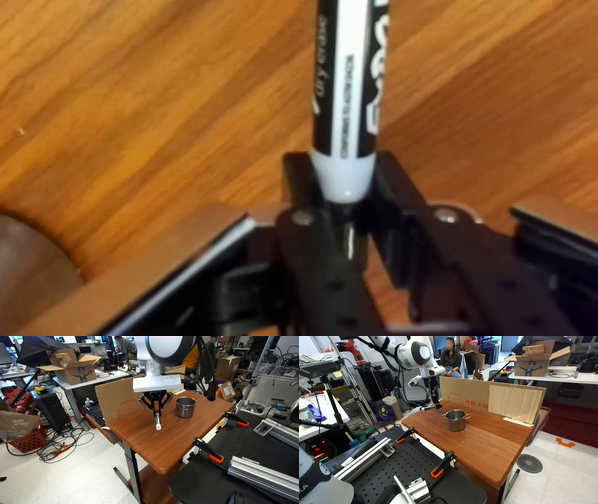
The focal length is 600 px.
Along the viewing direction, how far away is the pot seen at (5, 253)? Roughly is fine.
21 cm
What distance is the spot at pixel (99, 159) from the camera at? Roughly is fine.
22 cm
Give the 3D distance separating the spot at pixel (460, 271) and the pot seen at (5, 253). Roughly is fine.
17 cm
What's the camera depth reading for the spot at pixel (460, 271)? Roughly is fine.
11 cm
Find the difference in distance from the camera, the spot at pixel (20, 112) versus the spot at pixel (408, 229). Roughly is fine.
8 cm
